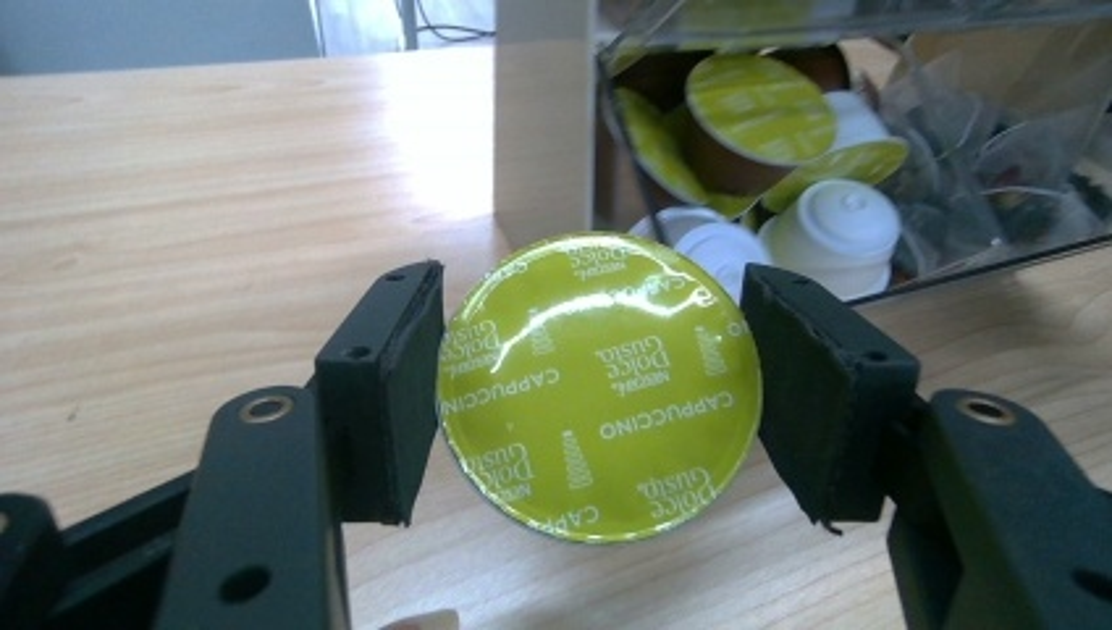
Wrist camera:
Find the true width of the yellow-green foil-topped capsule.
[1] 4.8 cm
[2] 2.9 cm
1
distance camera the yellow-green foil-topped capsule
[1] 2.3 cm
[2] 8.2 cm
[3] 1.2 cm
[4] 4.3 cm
2
